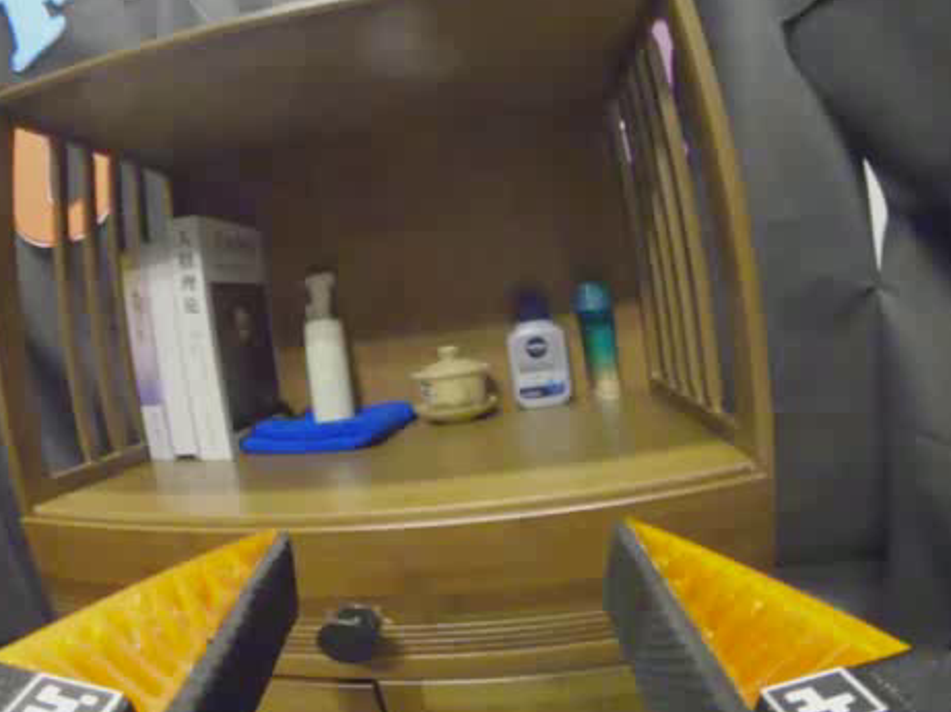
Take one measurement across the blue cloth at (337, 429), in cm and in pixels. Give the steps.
Actual size ≈ 17.0 cm
Edges: (243, 444), (411, 419)
Apparent size = sqrt((411 - 243)^2 + (444 - 419)^2) = 170 px
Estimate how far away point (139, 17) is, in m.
1.218
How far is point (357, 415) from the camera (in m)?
0.695
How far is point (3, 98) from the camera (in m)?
0.456
